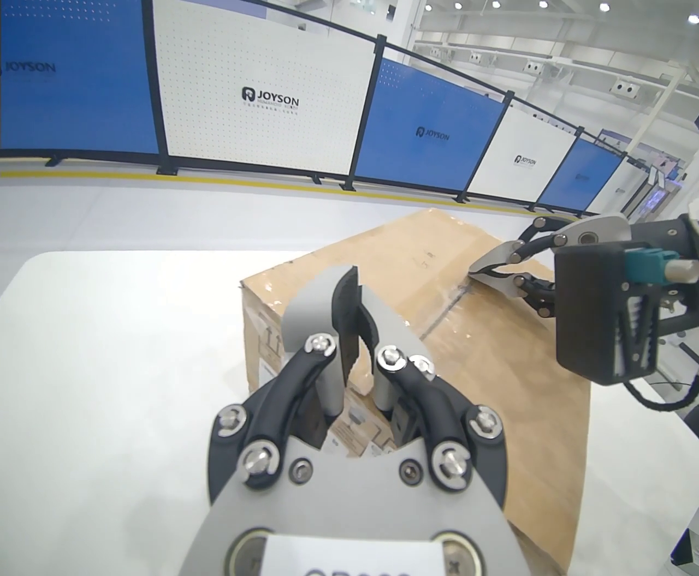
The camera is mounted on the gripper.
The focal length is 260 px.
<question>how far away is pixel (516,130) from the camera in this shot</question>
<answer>about 277.7 centimetres</answer>
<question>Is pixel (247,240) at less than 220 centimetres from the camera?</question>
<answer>yes</answer>
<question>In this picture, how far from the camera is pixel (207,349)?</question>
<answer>about 31.0 centimetres</answer>
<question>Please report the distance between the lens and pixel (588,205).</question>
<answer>about 409.3 centimetres</answer>
